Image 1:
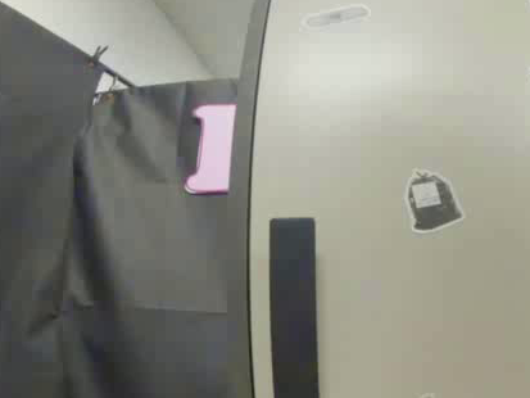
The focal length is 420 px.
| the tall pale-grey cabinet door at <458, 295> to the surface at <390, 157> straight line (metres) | 0.13 |
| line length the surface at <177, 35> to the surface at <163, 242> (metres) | 2.03 |
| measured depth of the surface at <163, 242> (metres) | 1.06 |
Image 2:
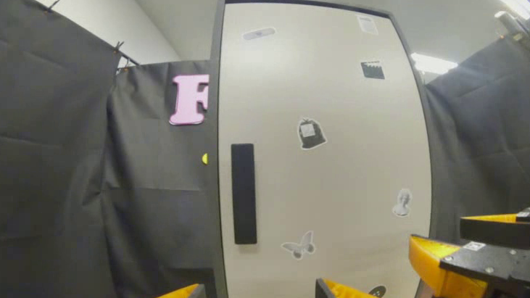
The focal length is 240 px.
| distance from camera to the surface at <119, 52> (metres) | 1.09 |
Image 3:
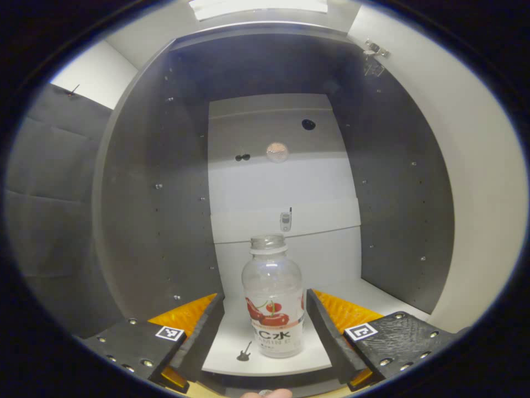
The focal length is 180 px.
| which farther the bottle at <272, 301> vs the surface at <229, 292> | surface at <229, 292> |
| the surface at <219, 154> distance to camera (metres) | 0.43 |
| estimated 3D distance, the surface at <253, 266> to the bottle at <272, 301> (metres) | 0.05 |
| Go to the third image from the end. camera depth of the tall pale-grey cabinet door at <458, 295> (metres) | 0.27 |
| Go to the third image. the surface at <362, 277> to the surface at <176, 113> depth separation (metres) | 0.13 |
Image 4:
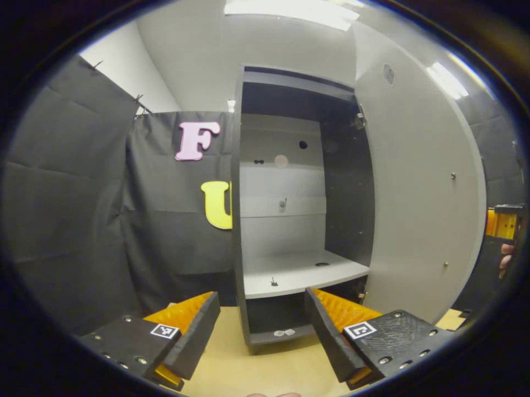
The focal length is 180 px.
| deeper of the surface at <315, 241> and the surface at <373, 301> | surface at <315, 241> |
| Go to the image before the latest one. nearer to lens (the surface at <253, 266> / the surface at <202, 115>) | surface at <253, 266> |
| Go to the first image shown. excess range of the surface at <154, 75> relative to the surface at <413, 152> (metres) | 1.92 |
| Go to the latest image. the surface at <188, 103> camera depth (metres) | 2.35 |
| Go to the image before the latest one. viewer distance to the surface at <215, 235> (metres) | 0.40 |
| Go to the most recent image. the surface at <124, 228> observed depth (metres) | 0.75 |
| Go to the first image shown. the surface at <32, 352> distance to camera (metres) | 0.84 |
